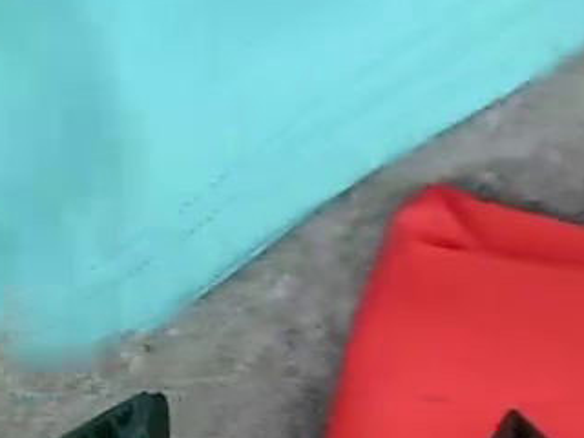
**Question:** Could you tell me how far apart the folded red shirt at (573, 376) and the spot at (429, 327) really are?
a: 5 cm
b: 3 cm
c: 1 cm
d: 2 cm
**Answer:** b

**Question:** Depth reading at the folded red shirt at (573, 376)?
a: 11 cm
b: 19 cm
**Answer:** b

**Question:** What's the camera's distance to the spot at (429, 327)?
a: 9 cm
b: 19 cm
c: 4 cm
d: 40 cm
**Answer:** b

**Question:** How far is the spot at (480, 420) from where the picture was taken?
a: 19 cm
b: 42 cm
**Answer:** a

